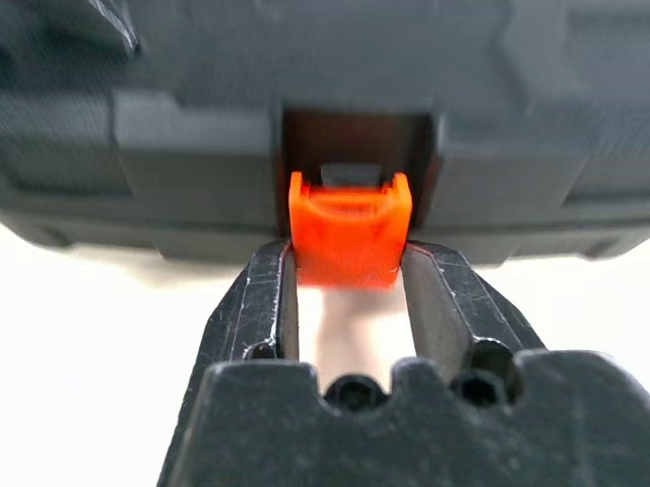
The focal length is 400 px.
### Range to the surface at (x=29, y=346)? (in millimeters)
128mm

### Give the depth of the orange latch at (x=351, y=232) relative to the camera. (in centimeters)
9.9cm

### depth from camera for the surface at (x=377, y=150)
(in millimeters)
100mm

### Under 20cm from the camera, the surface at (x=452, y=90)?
Yes

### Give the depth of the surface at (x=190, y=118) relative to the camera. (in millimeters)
93mm

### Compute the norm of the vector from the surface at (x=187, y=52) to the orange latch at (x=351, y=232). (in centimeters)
6.5cm

